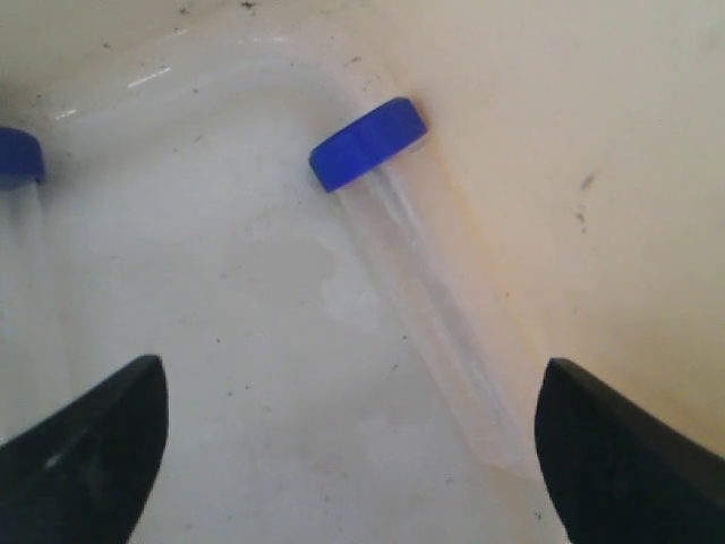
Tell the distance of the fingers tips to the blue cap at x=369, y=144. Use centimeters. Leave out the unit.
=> 6.5
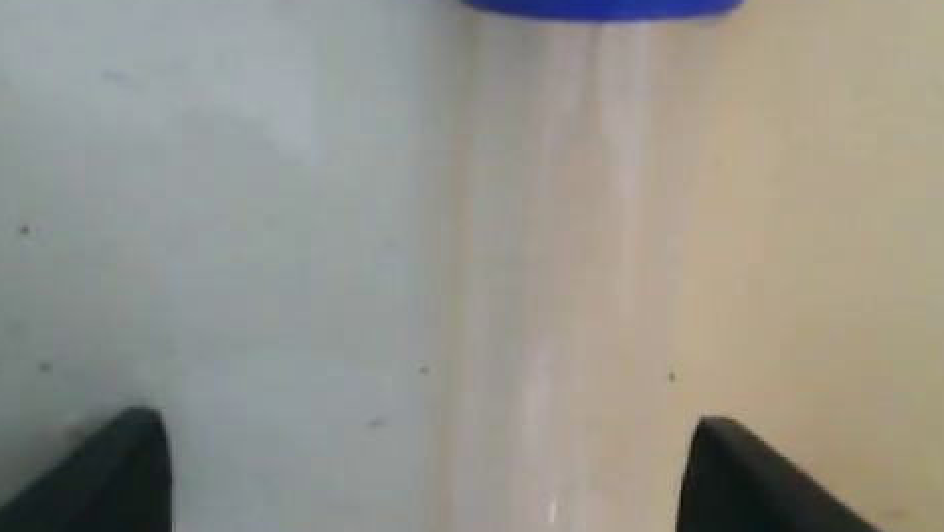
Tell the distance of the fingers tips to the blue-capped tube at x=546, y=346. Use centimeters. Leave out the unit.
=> 2.9
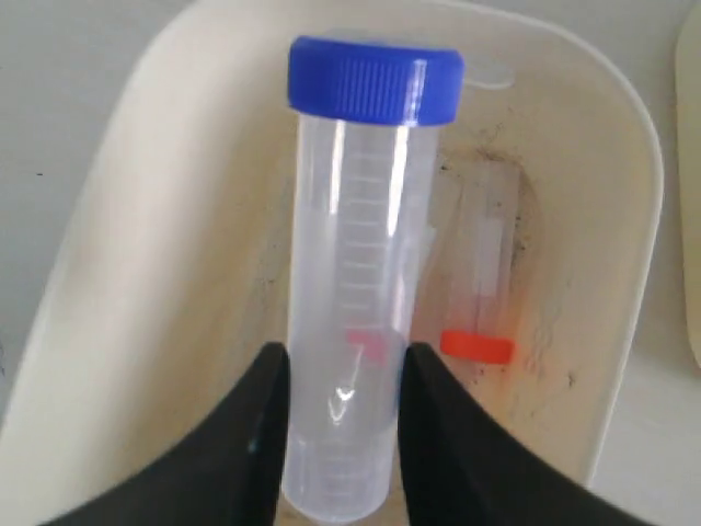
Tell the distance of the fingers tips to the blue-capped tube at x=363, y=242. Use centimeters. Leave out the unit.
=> 3.4
